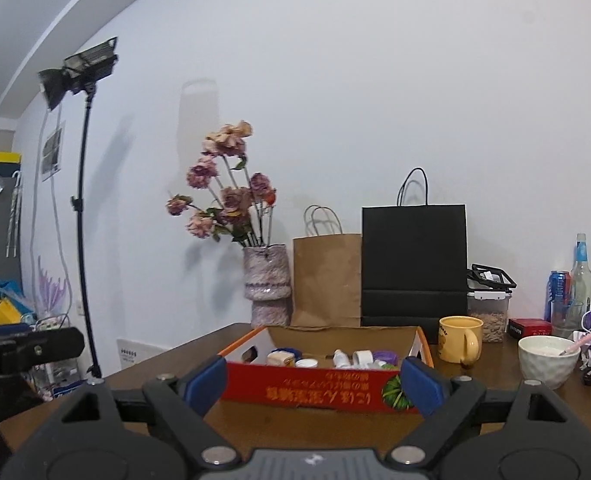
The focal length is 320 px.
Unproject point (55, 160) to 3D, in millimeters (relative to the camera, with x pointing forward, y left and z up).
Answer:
(1649, 1581, 585)

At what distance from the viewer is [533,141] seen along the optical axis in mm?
659

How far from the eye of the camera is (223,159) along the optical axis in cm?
105.5

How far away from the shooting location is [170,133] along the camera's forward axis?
1166mm

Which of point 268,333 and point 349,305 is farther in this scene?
point 349,305

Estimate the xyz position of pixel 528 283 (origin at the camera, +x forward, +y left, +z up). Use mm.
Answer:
(671, -600, -92)

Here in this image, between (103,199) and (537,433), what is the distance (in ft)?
5.483

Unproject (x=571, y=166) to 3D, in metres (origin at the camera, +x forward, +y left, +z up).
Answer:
(0.610, -0.724, 0.232)

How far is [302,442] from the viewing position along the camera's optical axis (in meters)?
0.333

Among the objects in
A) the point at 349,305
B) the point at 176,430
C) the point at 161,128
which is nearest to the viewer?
the point at 176,430

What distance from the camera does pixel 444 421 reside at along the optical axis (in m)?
0.061

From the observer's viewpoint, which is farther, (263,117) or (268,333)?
(263,117)

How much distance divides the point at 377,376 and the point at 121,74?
5.798 feet

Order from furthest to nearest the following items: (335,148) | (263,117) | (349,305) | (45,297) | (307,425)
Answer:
(45,297)
(263,117)
(335,148)
(349,305)
(307,425)

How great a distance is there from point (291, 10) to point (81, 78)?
0.773 metres

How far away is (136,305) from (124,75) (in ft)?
3.796

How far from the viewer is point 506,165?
27.39 inches

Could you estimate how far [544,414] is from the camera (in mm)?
59

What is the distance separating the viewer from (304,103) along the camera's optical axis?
36.71 inches

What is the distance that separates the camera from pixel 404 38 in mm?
799

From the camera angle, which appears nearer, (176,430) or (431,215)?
(176,430)

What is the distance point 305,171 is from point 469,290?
1.829 ft

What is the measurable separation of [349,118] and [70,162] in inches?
64.74
